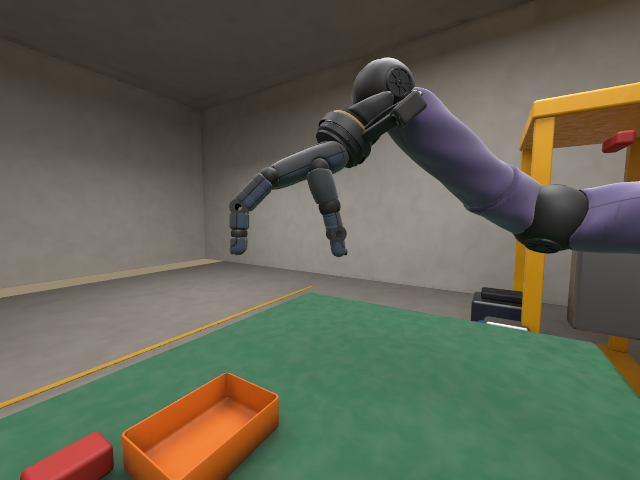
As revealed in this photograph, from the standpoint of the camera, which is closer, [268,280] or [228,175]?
[268,280]

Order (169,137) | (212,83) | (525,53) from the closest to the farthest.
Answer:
(525,53)
(212,83)
(169,137)

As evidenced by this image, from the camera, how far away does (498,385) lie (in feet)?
2.092

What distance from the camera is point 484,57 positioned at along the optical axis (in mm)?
4108

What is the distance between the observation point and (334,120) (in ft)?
0.920

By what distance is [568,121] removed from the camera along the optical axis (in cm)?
185.0

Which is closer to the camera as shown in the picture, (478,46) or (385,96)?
(385,96)

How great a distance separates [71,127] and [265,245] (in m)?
4.450

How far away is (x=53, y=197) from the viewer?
5.213 m

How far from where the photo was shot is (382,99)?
28.0cm

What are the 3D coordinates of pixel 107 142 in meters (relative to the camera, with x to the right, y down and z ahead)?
(-4.559, -2.092, 5.895)

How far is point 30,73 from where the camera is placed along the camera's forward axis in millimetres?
4882

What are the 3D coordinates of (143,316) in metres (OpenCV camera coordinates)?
(-2.189, 0.949, 3.407)

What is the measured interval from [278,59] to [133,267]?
555.7 centimetres

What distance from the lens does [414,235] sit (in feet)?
15.861

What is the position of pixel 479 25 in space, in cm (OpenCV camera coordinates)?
(238.7, -321.1, 411.3)

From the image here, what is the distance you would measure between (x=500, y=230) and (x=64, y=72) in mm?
8291

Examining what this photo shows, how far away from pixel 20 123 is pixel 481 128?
304.64 inches

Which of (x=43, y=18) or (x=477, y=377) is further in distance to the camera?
(x=43, y=18)

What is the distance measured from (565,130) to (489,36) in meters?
3.053

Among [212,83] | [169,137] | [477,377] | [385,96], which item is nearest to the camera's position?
[385,96]

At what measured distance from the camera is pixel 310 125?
19.062 feet

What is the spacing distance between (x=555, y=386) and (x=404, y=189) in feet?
14.806
